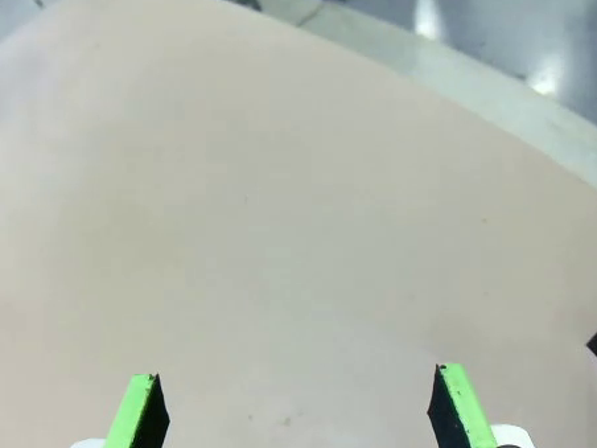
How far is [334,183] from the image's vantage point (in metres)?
0.40

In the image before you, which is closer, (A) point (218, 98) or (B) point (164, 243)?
(B) point (164, 243)

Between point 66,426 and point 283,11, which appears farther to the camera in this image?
point 283,11

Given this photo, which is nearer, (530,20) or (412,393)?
(412,393)

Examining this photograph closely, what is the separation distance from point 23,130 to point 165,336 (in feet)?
1.31

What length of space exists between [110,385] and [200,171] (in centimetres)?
21.0

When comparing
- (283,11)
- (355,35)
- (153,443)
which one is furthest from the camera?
(283,11)

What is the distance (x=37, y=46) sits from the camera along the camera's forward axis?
27.74 inches

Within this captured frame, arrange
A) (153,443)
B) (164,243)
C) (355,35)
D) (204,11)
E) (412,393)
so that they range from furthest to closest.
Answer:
1. (355,35)
2. (204,11)
3. (164,243)
4. (412,393)
5. (153,443)

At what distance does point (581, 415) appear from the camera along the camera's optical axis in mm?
258

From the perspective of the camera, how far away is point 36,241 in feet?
1.43

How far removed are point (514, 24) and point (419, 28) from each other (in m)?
0.44

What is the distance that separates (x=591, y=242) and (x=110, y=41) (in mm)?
656

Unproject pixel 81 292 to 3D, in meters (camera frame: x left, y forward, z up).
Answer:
(0.189, 0.388, -0.058)

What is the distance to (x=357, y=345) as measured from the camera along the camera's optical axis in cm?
31.9

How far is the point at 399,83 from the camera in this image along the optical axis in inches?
18.12

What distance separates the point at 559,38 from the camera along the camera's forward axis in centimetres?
177.2

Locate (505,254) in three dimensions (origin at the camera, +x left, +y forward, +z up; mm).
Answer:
(-154, 335, -21)

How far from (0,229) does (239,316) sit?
0.31 metres

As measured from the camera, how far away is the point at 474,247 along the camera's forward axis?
0.34 metres

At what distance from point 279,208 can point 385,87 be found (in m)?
0.17

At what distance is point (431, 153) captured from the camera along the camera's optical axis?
402 millimetres

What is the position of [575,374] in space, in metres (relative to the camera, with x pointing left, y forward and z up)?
(-0.188, 0.275, -0.097)
